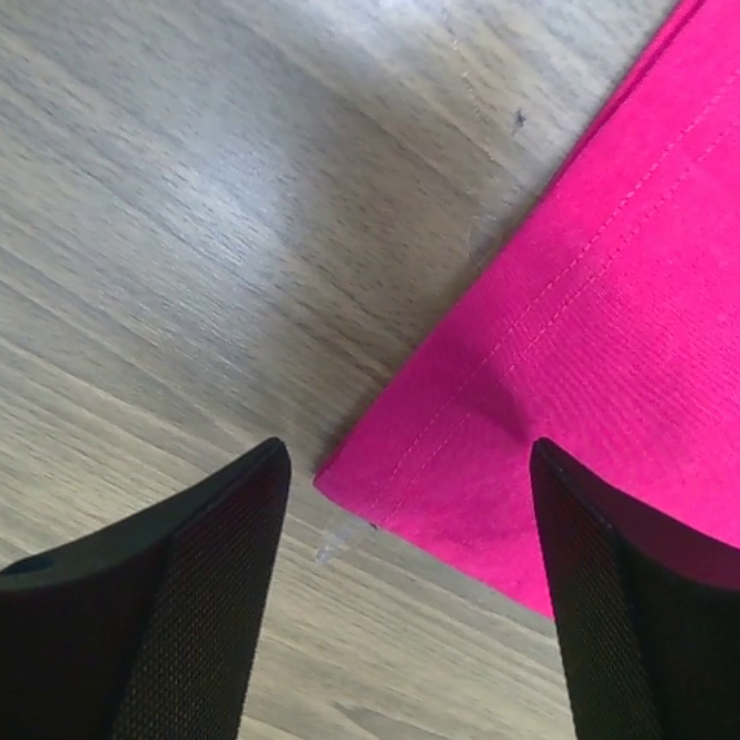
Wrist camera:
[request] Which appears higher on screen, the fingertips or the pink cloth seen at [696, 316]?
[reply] The pink cloth seen at [696, 316]
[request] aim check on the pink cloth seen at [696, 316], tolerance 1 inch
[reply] No
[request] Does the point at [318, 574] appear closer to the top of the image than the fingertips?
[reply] No
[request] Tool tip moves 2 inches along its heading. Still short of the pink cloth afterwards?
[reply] No
